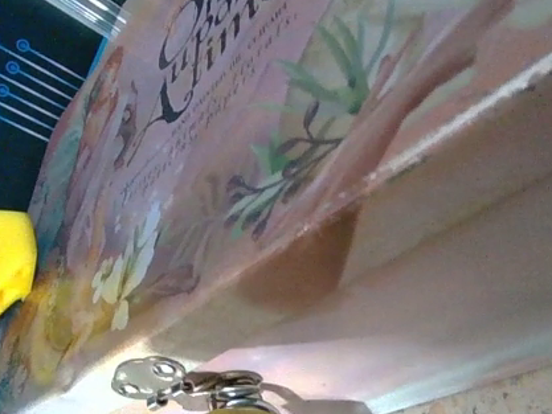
which one is more distant the surface at (334, 82) or the surface at (125, 253)
Options: the surface at (334, 82) | the surface at (125, 253)
the surface at (125, 253)
Which one is closer to the lens, the key at (155, 378) or the surface at (89, 163), in this image?
Options: the surface at (89, 163) | the key at (155, 378)
the key at (155, 378)
Seen from the camera, which is farther off, the surface at (396, 68) or the surface at (294, 364)?
Options: the surface at (294, 364) | the surface at (396, 68)
the surface at (294, 364)
Give me the direct distance from the surface at (385, 238) to the key at (155, 378).
Options: 0.019 m | 0.011 m | 0.066 m | 0.036 m
0.066 m
What's the camera's distance to the surface at (144, 277)?
Options: 0.110 m | 0.237 m
0.110 m
Distance, the surface at (89, 163) to the surface at (125, 253)?
Options: 0.046 m | 0.074 m
0.074 m
